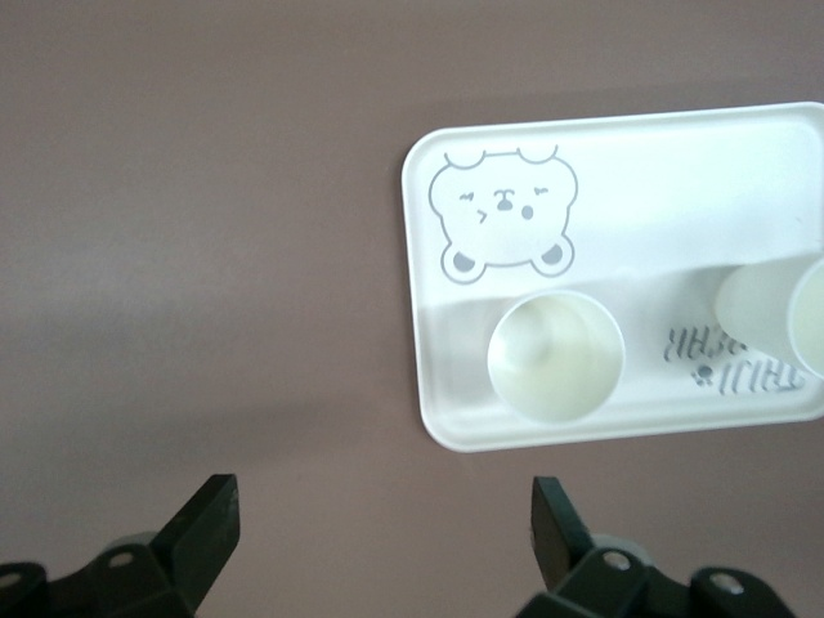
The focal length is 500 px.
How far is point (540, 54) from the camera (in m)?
0.337
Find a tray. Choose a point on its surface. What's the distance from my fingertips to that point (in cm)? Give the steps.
Where the fingertips would meet: pixel (384, 503), depth ~ 16.4 cm
Tray: pixel (631, 211), depth ~ 34.8 cm
Forward = object depth - fingertip depth = 34.8 - 16.4 = 18.4 cm
Right of the fingertips ~ 16.1 cm
Down from the fingertips ~ -13.4 cm
Distance = sqrt(forward**2 + right**2 + down**2) = sqrt(18.4**2 + 16.1**2 + (-13.4)**2) = 27.9 cm
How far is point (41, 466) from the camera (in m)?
0.359
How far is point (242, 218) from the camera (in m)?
0.344
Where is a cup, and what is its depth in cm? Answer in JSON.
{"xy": [556, 353], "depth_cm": 35.7}
